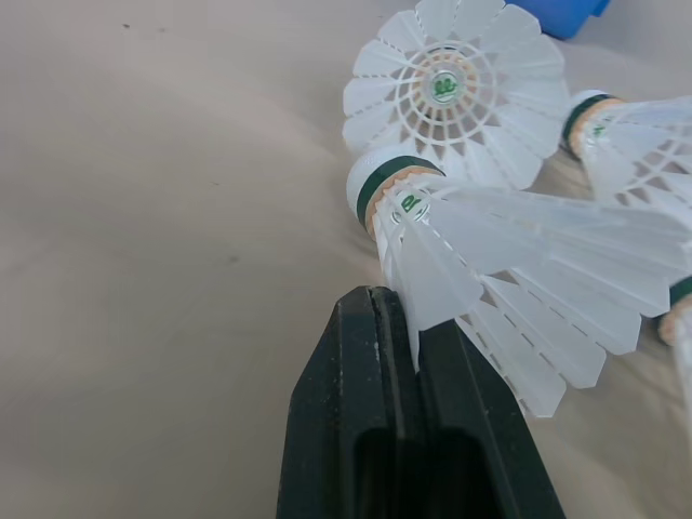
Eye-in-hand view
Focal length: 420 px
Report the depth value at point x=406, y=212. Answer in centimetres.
approx. 10.5 cm
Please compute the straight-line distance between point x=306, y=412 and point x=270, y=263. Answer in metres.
approx. 0.064 m
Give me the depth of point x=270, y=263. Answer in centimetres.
approx. 11.9 cm
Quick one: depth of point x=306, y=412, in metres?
approx. 0.061 m
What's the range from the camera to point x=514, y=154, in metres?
approx. 0.152 m
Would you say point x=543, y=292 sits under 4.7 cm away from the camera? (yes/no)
no
